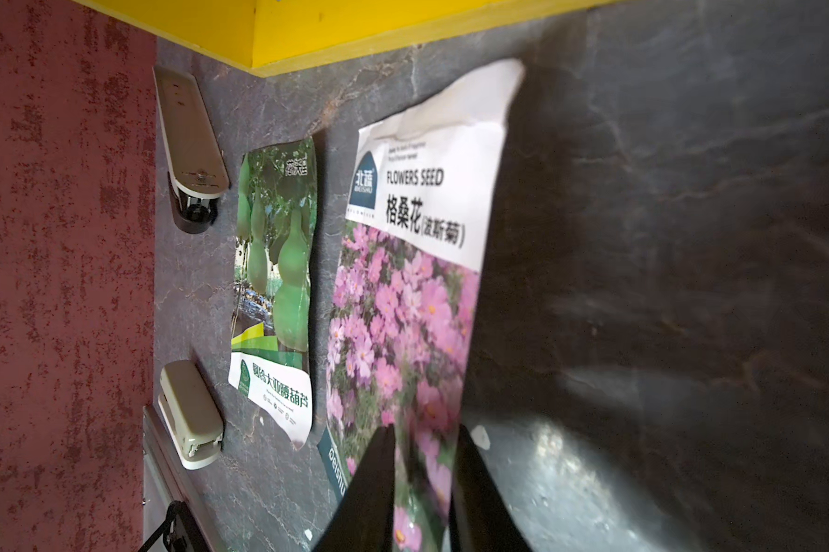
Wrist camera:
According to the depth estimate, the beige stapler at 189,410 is 284 mm from the camera.
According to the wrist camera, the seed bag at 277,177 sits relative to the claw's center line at 45 mm up.
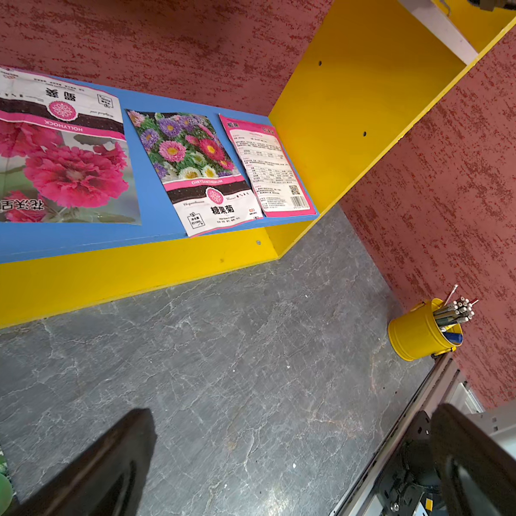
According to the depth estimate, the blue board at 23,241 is 229 mm from the camera.
